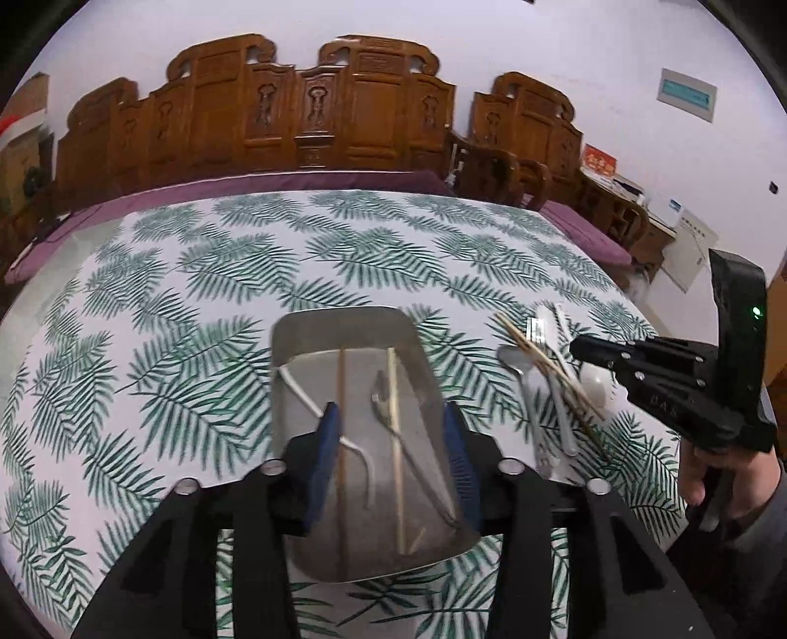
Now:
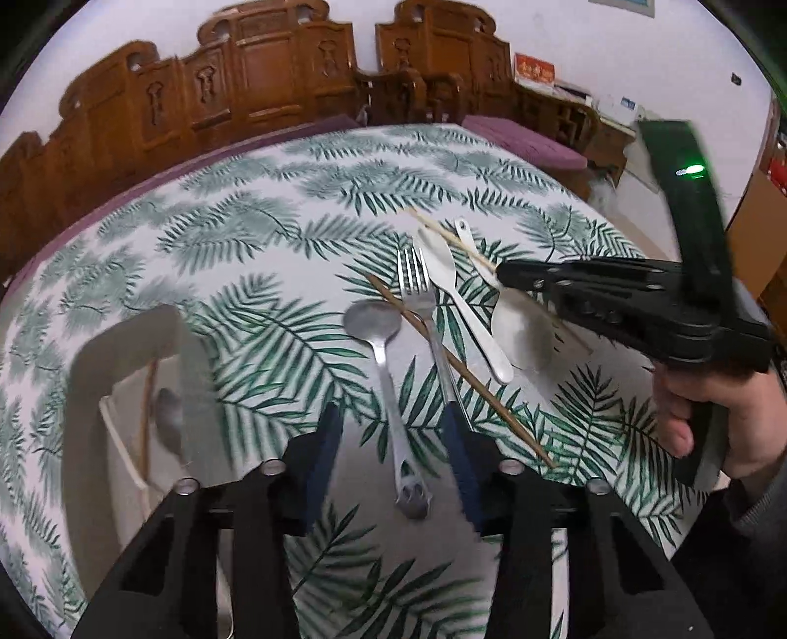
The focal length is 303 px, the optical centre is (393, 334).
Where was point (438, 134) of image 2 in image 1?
[527, 220]
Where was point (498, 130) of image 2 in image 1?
[563, 219]
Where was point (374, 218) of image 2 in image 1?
[501, 287]
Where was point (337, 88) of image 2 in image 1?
[431, 144]
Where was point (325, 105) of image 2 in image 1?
[418, 158]
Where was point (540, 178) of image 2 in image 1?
[602, 277]
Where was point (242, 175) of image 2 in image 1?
[378, 213]
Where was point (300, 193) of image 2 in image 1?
[438, 248]
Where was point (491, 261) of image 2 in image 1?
[575, 336]
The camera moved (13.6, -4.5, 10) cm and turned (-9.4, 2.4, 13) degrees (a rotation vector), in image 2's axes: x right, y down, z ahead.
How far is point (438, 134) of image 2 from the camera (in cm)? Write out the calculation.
Match in image 1: (527, 220)
Lens distortion: too large to triangulate
Depth ≈ 53.7 cm
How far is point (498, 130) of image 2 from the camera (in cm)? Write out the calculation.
Match in image 1: (563, 219)
Lens distortion: too large to triangulate
Depth ≈ 91.4 cm
